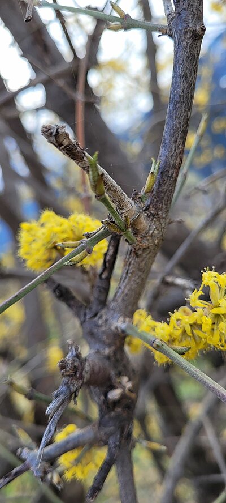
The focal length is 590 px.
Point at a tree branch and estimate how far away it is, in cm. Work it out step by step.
Position in the image: (83, 163)
Endpoints: (48, 126), (134, 214)
Span in the image = sqrt((134 - 48)**2 + (214 - 126)**2) = 123 px
Actual span ~ 2.7 cm
Distance = focal length * actual span / span in the image = 590 * 2.7 / 123 = 13.0 cm
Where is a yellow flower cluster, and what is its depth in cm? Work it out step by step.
Position in the image: (53, 234)
Endpoints: (20, 243), (105, 240)
Span in the image = sqrt((105 - 20)**2 + (243 - 240)**2) = 85 px
Actual span ~ 2.7 cm
Distance = focal length * actual span / span in the image = 590 * 2.7 / 85 = 18.7 cm
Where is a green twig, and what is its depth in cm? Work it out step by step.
Position in the image: (107, 200)
Endpoints: (86, 154), (129, 243)
Span in the image = sqrt((129 - 86)**2 + (243 - 154)**2) = 99 px
Actual span ~ 2.1 cm
Distance = focal length * actual span / span in the image = 590 * 2.1 / 99 = 12.5 cm
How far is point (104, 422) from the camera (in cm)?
18.2
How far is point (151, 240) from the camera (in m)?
0.162
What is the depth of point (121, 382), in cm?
18.3
